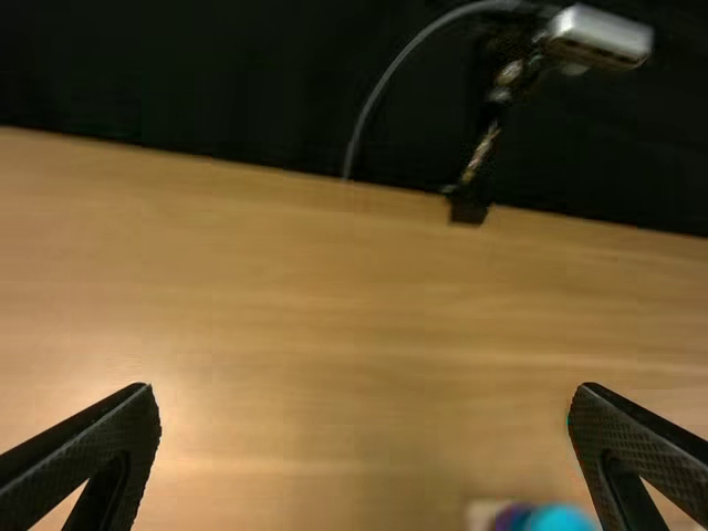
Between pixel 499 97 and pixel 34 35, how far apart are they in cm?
53.3

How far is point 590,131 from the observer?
2.076 feet

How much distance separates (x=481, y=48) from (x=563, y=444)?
0.44 meters

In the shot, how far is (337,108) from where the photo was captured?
0.56 metres

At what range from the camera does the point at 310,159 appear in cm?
61.8

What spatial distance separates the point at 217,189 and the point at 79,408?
10.72 inches

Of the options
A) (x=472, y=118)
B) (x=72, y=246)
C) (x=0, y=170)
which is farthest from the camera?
(x=472, y=118)

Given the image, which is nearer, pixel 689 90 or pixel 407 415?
pixel 407 415

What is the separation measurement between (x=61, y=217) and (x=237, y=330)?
22.2 centimetres

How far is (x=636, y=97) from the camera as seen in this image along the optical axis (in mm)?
593

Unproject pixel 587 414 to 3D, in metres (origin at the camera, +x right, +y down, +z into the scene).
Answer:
(0.041, 0.027, 0.076)

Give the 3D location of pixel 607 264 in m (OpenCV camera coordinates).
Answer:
(0.341, 0.002, 0.586)

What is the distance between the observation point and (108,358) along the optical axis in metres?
0.36

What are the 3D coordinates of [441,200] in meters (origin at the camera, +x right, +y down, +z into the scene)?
(0.115, -0.085, 0.590)

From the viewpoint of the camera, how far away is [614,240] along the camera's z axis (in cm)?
62.3

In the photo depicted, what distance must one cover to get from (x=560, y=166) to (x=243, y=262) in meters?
0.52

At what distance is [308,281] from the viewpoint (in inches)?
18.06

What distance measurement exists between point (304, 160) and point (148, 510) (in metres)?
0.46

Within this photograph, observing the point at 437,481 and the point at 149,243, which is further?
the point at 149,243

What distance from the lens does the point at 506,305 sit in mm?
500

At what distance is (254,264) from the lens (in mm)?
457

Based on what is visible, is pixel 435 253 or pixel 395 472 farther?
pixel 435 253

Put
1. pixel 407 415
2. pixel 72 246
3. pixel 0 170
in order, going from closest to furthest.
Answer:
pixel 407 415
pixel 72 246
pixel 0 170
